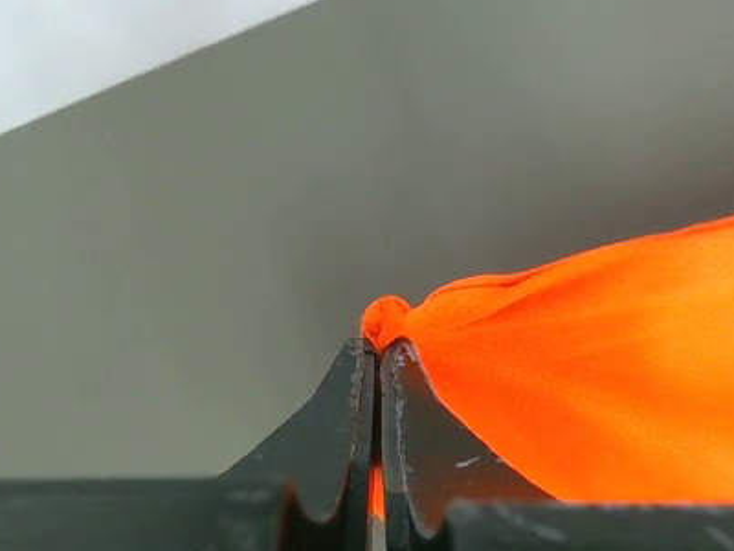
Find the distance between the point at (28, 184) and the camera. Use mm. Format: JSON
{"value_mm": 280}
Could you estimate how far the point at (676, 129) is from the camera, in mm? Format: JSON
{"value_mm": 217}
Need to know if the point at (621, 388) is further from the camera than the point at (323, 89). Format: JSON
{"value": false}
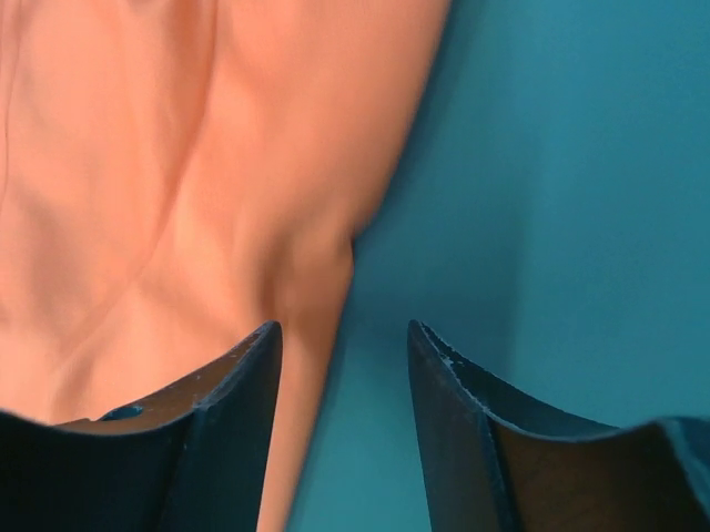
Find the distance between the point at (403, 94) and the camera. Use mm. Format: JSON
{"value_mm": 136}
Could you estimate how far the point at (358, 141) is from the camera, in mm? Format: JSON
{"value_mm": 139}
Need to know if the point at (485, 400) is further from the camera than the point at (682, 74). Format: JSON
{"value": false}
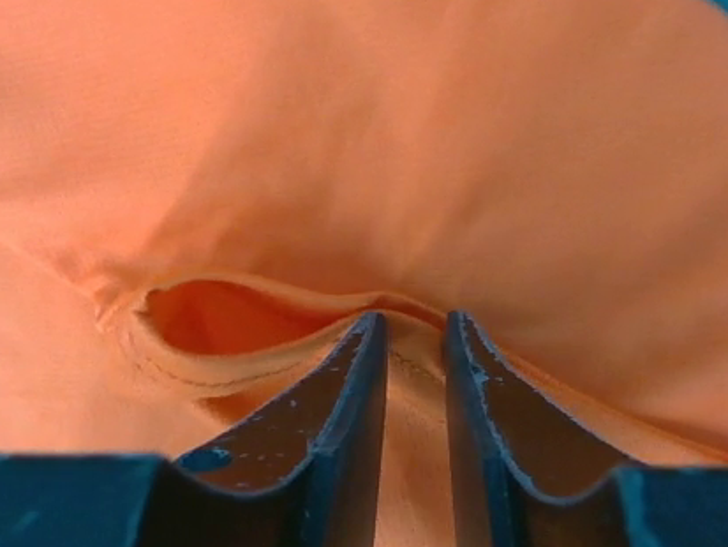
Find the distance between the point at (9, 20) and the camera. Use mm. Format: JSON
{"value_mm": 153}
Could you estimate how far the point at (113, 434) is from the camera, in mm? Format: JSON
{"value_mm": 187}
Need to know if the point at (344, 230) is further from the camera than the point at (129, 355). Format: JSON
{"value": false}
